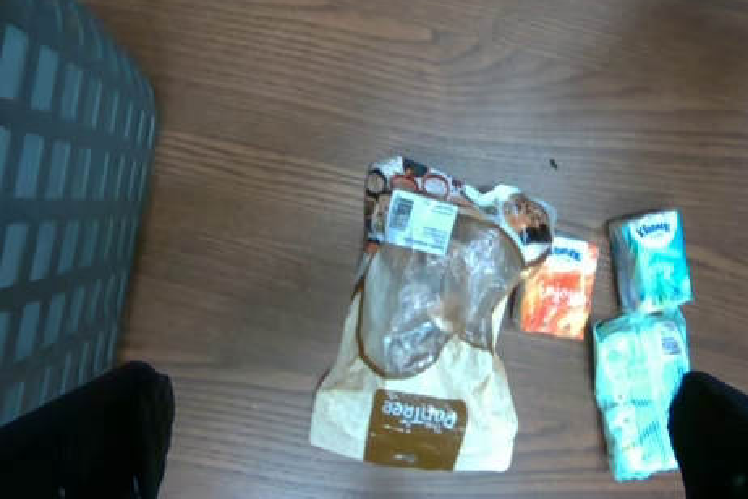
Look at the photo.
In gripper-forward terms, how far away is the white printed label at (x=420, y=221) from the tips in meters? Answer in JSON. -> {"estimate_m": 0.26}
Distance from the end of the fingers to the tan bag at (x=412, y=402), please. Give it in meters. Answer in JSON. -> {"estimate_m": 0.30}
